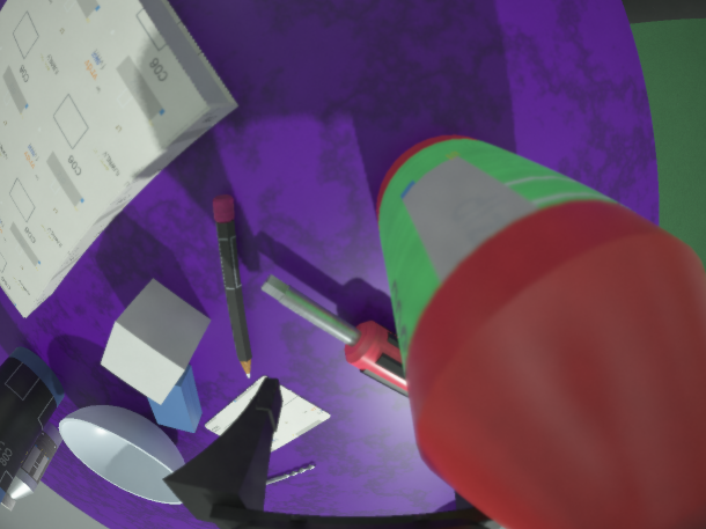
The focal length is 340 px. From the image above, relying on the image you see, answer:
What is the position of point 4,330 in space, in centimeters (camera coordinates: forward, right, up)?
(18.6, -31.3, -5.7)

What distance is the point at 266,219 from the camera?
147 mm

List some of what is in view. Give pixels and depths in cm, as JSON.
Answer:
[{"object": "screwdriver", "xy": [361, 342], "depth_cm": 15.4}, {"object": "bottle", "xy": [554, 352], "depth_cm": 3.4}, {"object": "book", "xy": [82, 123], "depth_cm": 9.5}, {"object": "card", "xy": [291, 420], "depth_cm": 21.1}, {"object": "pencil", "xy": [232, 277], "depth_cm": 15.1}, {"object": "block", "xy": [154, 340], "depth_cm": 13.6}]

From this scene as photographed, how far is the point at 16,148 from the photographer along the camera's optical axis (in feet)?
0.31

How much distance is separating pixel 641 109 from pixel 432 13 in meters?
0.12

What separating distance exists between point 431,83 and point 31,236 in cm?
19.8

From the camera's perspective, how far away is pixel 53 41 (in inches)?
3.02

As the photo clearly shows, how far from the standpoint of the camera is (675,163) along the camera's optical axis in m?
0.86

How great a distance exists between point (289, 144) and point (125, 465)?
1.041 ft

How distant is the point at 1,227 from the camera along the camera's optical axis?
11.2 cm

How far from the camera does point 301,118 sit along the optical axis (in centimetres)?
12.7

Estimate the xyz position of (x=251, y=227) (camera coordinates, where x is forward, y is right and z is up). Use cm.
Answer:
(14.9, -4.6, 1.7)

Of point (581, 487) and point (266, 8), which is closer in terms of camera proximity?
point (581, 487)

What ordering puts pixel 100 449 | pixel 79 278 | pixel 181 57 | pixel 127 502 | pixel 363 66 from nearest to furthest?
pixel 181 57 → pixel 363 66 → pixel 79 278 → pixel 100 449 → pixel 127 502

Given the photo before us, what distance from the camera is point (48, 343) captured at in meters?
0.19

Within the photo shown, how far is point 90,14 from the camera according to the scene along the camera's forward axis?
75 millimetres

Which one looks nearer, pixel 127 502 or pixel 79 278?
pixel 79 278

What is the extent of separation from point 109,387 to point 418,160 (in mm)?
266
